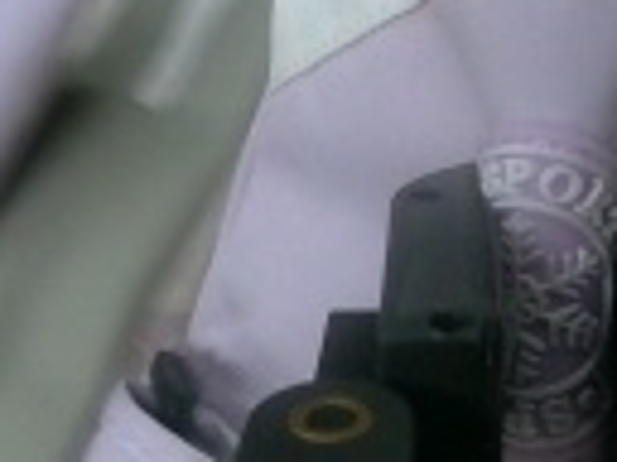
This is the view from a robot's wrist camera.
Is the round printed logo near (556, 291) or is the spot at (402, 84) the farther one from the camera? The farther one is the spot at (402, 84).
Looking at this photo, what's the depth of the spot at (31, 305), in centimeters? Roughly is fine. It's about 23 cm away.
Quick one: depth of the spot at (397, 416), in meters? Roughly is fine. Estimated at 0.07 m.
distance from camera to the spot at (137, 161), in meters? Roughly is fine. Somewhere near 0.24 m.
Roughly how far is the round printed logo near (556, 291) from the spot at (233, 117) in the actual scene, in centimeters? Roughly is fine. About 16 cm apart.
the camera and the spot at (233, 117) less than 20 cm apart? Nope.
